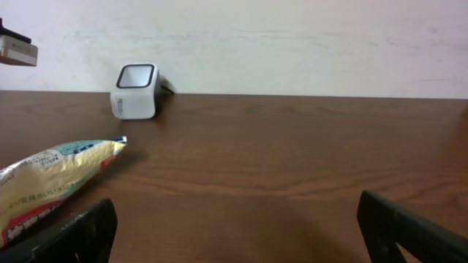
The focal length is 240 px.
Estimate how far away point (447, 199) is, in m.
0.30
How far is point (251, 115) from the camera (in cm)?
51.1
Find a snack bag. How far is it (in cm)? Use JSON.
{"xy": [39, 180], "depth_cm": 24.8}
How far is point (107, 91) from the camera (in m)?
0.63
